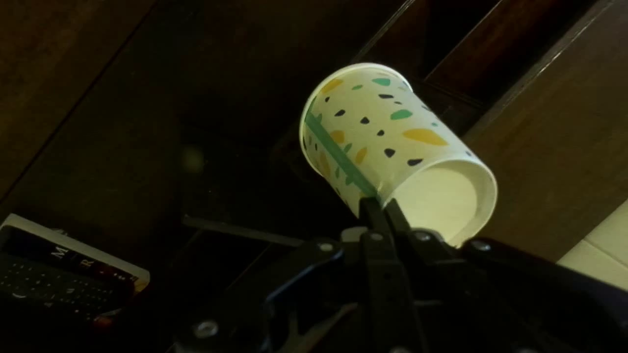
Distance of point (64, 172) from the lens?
From the lens, point (64, 172) is about 0.450 m away.
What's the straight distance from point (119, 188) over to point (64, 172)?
Point (119, 188) and point (64, 172) are 0.064 m apart.
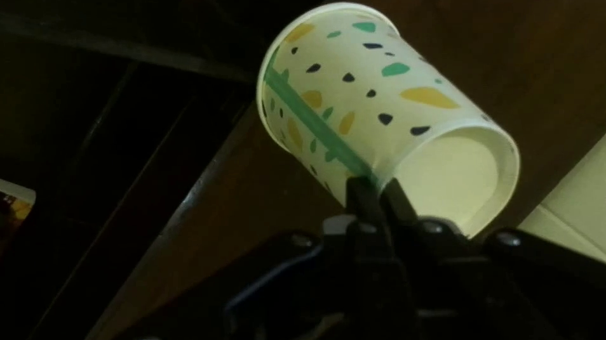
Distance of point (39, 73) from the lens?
From the lens, point (39, 73) is about 0.435 m away.
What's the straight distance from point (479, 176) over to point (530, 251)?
Point (479, 176) and point (530, 251) are 0.081 m apart.
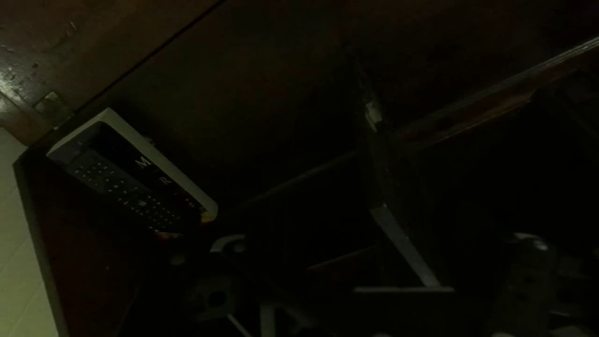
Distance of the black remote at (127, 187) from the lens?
From the lens, the black remote at (127, 187) is about 0.414 m away.
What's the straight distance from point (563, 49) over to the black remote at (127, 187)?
Point (563, 49) and the black remote at (127, 187) are 0.498 m apart.
